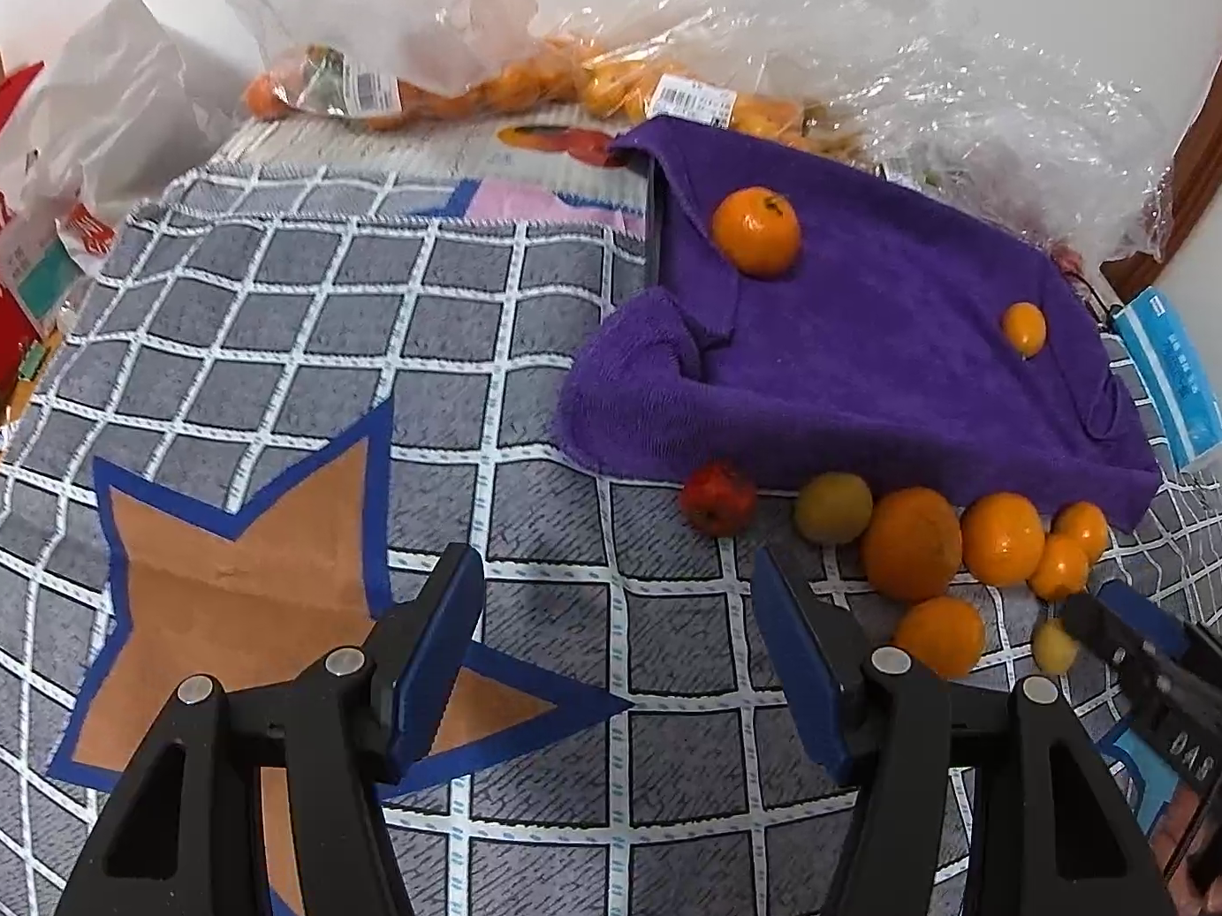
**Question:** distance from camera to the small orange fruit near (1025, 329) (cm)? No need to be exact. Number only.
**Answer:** 26

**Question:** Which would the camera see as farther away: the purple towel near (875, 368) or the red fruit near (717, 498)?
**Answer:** purple towel

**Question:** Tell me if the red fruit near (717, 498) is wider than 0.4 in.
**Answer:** yes

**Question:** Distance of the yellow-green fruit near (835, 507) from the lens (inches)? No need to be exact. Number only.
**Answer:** 7

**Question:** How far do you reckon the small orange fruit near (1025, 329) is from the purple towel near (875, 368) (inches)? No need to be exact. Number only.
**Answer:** 5

